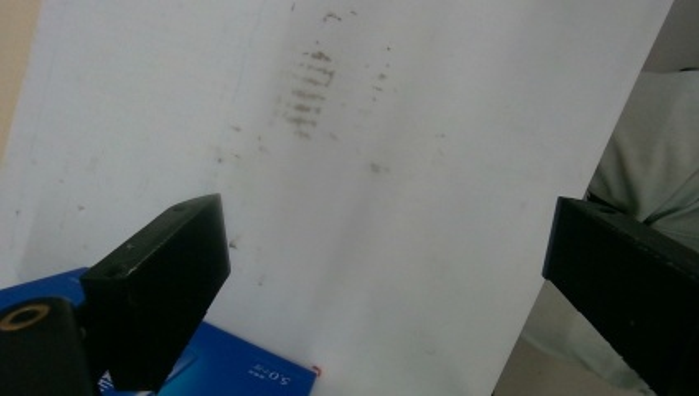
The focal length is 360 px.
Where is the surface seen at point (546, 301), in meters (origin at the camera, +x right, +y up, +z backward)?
(0.230, -0.120, -0.416)

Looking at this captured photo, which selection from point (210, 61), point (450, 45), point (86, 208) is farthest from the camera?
point (86, 208)

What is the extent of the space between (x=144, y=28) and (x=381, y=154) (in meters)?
0.239

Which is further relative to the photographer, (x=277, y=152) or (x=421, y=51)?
(x=277, y=152)

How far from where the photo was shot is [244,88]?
1.012ft

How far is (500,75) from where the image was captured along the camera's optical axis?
282 millimetres

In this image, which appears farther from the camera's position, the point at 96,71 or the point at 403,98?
the point at 96,71

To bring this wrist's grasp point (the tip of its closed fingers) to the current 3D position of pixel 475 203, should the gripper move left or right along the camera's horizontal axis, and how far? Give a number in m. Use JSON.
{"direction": "right", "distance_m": 0.093}

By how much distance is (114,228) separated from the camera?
0.335 m

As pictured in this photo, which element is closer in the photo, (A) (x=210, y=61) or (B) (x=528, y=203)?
(B) (x=528, y=203)

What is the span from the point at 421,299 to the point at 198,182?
8.71 inches

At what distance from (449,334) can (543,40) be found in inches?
9.80

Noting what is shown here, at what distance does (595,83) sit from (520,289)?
17.3 cm

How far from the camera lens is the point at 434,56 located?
0.287 metres

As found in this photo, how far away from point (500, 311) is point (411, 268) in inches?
3.22

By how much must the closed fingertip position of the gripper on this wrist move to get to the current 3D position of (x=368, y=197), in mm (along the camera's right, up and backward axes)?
(6, 9, -190)

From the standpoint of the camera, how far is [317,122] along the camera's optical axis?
303 mm

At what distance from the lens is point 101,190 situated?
334mm

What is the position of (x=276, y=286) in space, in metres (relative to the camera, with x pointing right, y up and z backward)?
(-0.066, -0.078, -0.319)

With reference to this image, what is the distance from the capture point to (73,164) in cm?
33.5

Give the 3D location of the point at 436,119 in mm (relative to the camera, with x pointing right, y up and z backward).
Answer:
(70, 64, -291)

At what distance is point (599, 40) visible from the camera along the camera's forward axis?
0.271 metres

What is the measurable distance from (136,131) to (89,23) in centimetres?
10.5

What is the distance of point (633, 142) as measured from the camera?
0.394 m

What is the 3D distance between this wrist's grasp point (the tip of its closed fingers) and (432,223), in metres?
0.195

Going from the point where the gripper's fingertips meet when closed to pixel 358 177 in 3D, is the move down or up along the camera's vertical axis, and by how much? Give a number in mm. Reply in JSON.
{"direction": "up", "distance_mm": 25}

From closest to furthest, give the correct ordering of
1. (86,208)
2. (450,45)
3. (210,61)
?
(450,45) < (210,61) < (86,208)
